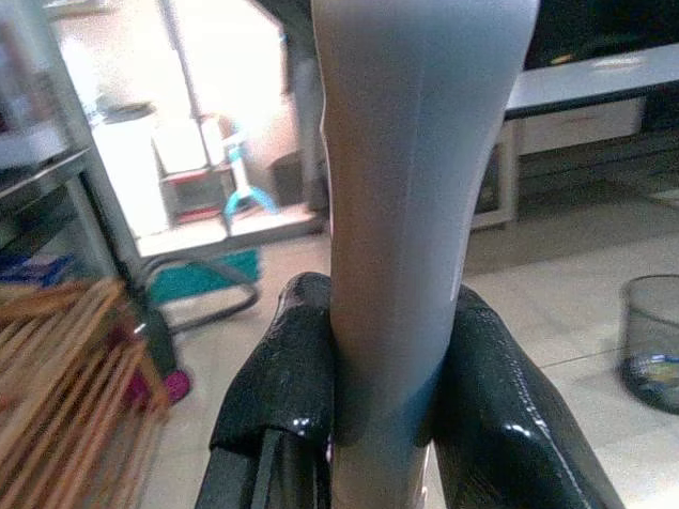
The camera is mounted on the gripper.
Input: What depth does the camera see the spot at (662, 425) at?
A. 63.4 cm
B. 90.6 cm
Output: B. 90.6 cm
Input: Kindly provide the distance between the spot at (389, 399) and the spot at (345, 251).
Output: 2.6 cm
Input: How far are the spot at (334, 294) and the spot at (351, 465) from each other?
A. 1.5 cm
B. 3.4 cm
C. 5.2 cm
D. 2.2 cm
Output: B. 3.4 cm
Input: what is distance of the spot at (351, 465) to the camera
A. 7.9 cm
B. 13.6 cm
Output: A. 7.9 cm
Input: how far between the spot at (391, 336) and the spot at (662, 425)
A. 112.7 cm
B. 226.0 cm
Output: A. 112.7 cm
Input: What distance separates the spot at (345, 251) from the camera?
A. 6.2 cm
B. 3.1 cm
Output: A. 6.2 cm
